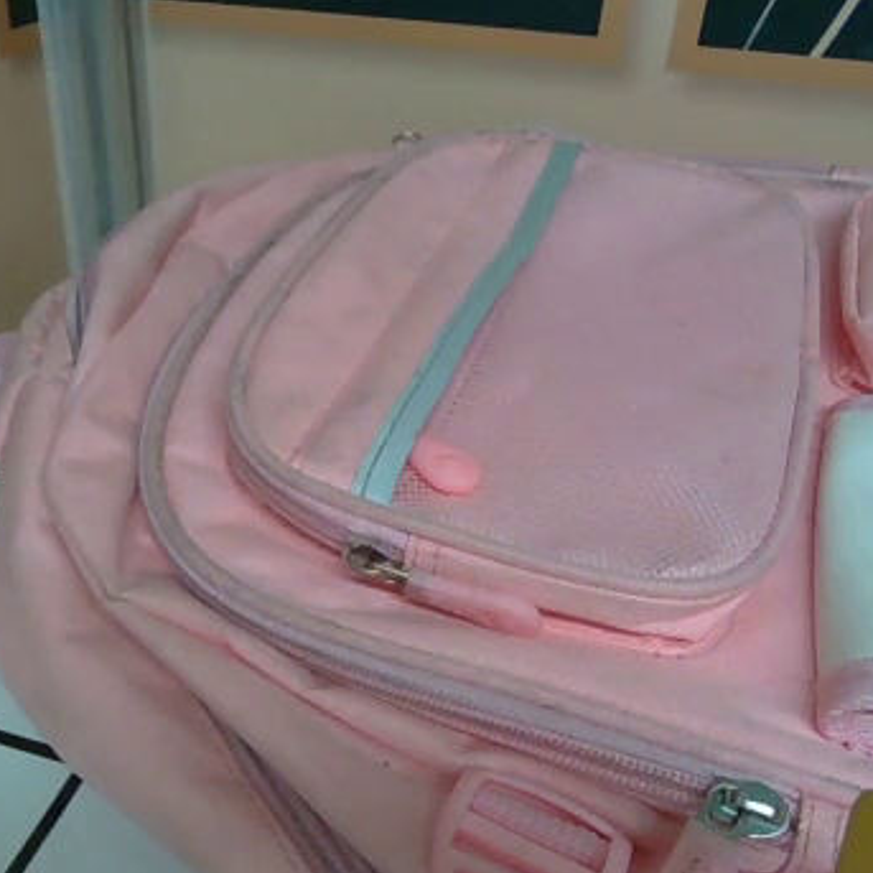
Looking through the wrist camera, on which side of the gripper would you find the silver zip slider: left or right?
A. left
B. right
B
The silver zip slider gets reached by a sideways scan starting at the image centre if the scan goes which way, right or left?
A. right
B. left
A
